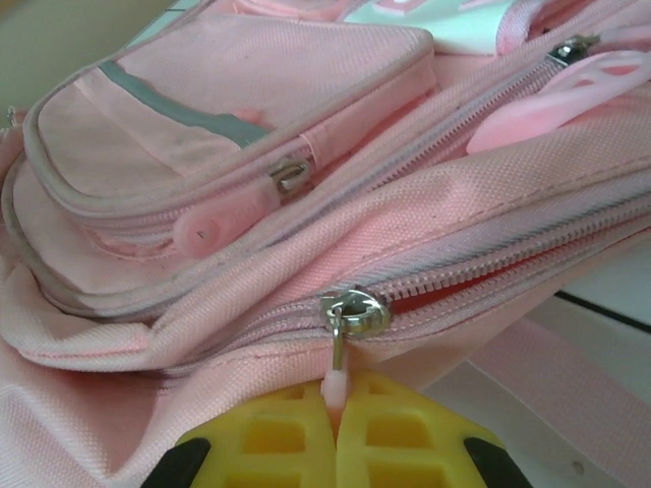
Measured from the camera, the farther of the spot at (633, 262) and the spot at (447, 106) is the spot at (633, 262).
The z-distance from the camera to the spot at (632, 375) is 14.5 cm.
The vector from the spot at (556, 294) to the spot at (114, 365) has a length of 16.8 cm.
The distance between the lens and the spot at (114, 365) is 10.9 cm.
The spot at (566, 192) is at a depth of 10.3 cm.
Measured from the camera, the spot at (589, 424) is 14.1 cm away.
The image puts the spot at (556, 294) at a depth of 17.0 cm.
